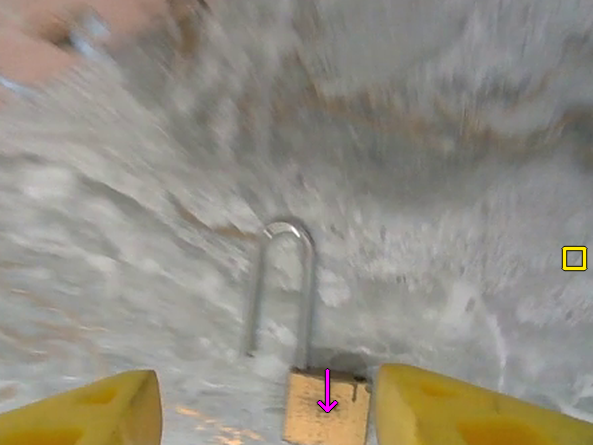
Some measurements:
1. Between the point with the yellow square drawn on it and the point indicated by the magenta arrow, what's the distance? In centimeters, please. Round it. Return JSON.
{"answer_cm": 10}
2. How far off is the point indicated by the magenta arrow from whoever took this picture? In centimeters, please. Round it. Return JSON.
{"answer_cm": 19}
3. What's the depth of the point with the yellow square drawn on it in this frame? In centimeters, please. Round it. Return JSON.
{"answer_cm": 19}
